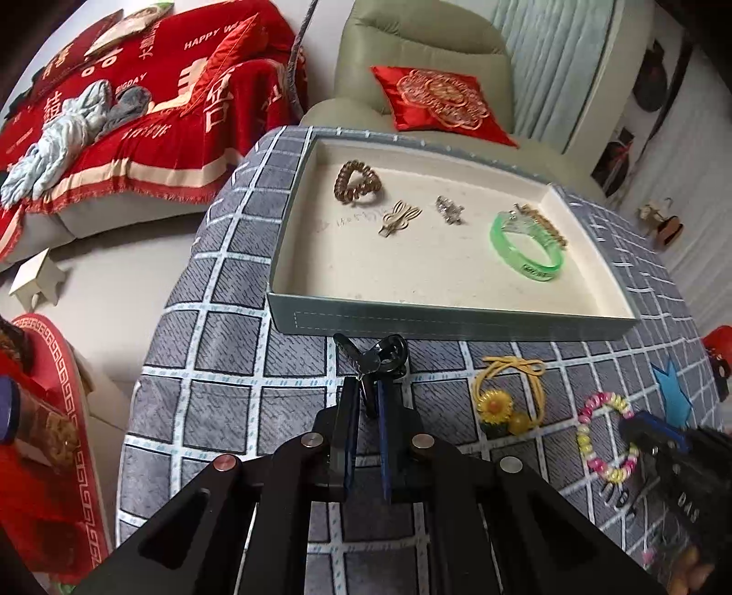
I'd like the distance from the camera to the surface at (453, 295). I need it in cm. Around 18.2 centimetres.
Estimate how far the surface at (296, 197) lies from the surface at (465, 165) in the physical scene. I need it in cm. Around 19.9 centimetres.
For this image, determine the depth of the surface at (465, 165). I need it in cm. Around 27.0 centimetres.
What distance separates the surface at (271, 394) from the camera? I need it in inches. Around 5.2 inches.
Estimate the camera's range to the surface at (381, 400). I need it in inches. Around 4.0 inches.
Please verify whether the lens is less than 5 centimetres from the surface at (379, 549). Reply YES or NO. NO.
